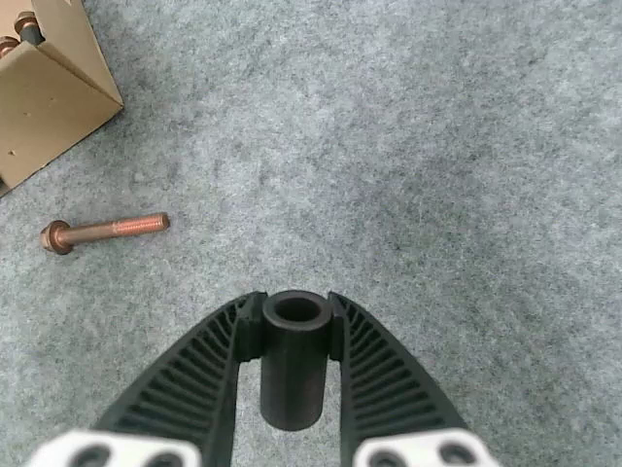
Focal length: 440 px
### Does the bolt near (x=102, y=232) fall at a range of less than 500 mm from the camera? Reply YES or NO.
YES

### From the camera's point of view, is the box near (x=45, y=78) or the black sleeve near (x=292, y=355) farther away?
The box

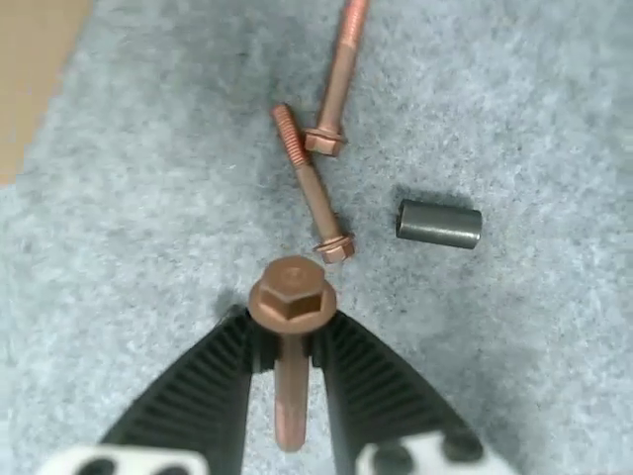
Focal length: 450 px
### Does the spare sleeve near (x=440, y=224) fall at a range of less than 280 mm from the camera? Reply YES or NO.
YES

### From the camera's point of view, is pixel (x=139, y=41) or the bolt near (x=291, y=299) farther away?
Pixel (x=139, y=41)

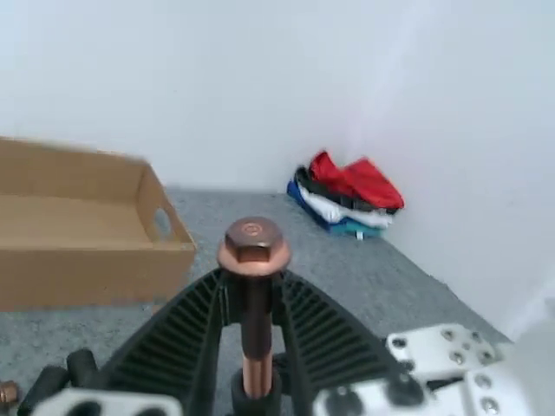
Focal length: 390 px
### Does the copper-coloured held bolt near (x=251, y=247) fall at a range of less than 60 mm from the camera? Reply YES or NO.
NO

### From the camera's point of view, is pixel (x=202, y=140) or pixel (x=130, y=19) farther away?
Pixel (x=202, y=140)

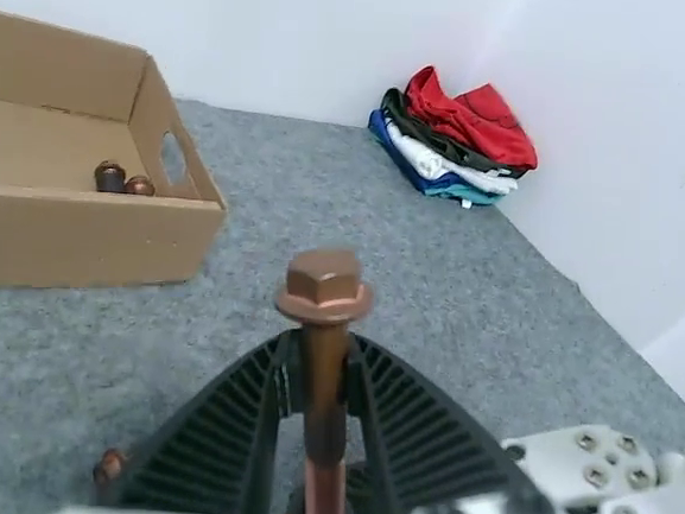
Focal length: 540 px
### Does the held bolt near (x=322, y=294) fall at a range of less than 200 mm from the camera? Reply YES or NO.
YES

### From the camera's point of view, is pixel (x=30, y=389) or pixel (x=153, y=458) farther away?
Pixel (x=30, y=389)

